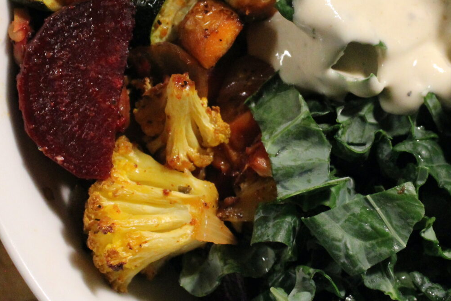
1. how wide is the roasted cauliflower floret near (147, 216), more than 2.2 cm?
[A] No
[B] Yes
B
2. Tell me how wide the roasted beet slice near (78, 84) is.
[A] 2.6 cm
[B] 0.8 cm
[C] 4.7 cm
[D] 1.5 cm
A
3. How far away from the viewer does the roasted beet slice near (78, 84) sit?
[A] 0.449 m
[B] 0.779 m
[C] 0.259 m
C
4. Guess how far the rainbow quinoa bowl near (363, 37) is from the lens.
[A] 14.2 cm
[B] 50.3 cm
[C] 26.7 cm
C
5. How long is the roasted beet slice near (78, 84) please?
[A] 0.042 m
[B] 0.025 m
A
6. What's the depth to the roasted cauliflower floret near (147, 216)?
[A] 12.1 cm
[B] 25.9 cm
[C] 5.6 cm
B
